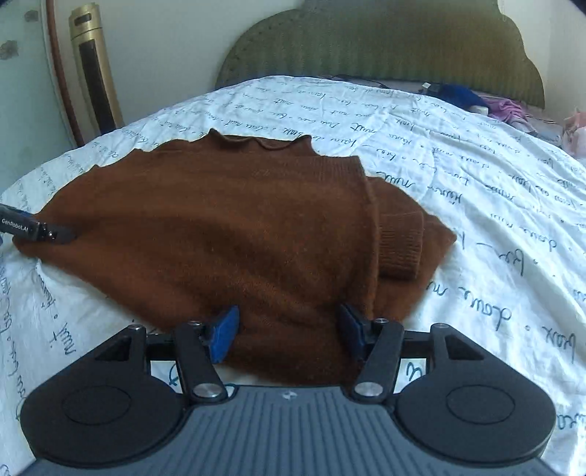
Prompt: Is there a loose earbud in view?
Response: No.

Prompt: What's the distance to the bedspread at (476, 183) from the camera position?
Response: 11 inches.

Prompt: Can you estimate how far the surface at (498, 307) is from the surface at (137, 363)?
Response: 8 inches.

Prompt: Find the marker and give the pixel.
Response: Not visible.

